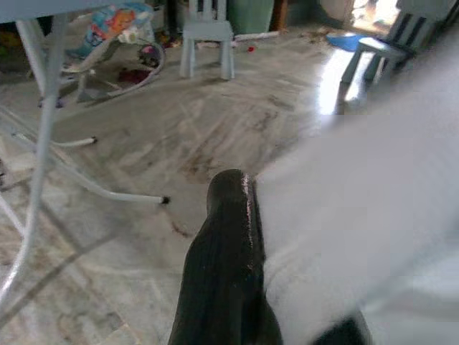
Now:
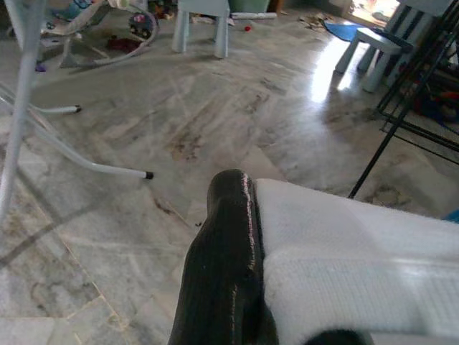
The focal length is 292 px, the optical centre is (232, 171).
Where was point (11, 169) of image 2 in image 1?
[35, 205]
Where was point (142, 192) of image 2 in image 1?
[159, 217]
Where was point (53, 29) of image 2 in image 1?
[69, 68]
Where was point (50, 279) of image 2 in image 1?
[75, 309]
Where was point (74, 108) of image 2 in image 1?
[91, 139]
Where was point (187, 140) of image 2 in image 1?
[200, 162]
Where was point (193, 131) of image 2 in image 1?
[206, 153]
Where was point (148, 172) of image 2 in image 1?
[164, 196]
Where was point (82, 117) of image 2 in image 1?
[99, 148]
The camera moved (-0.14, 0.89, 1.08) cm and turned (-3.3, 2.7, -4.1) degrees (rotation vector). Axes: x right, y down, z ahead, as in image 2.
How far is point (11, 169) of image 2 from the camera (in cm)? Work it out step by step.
In image 1: (35, 205)
Lens distortion: small
Without the rotation = (35, 205) rotated by (3.3, -2.7, 4.1) degrees = (14, 174)
Disparity in y = 174 − 169 = 5 px, too small to triangulate
Estimated depth ≈ 67.6 cm
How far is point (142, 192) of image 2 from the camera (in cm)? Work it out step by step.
In image 1: (159, 217)
Lens distortion: small
Without the rotation = (159, 217) rotated by (3.3, -2.7, 4.1) degrees = (142, 195)
Disparity in y = 195 − 192 = 3 px, too small to triangulate
Estimated depth ≈ 98.9 cm
